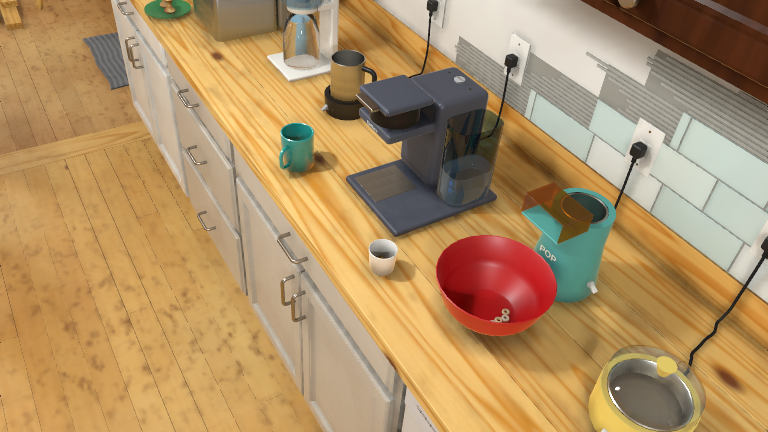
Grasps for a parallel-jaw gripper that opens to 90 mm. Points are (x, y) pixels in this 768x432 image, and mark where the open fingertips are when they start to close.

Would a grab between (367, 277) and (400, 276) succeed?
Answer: No

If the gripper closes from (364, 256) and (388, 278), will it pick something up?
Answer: Yes

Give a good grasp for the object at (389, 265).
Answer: [[366, 269], [399, 268]]

